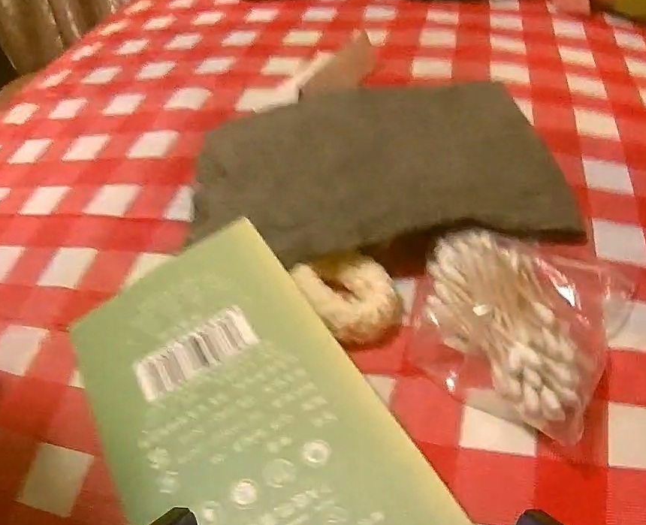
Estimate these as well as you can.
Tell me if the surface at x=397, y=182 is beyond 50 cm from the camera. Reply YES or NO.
NO

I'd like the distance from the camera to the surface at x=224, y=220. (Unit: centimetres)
25.3 cm

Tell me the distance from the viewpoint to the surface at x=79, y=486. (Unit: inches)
7.2 in

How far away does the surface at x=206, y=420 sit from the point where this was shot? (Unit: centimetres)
18.1 cm

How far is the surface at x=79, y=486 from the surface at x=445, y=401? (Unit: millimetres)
139 mm

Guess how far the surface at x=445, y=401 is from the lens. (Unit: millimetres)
192 mm

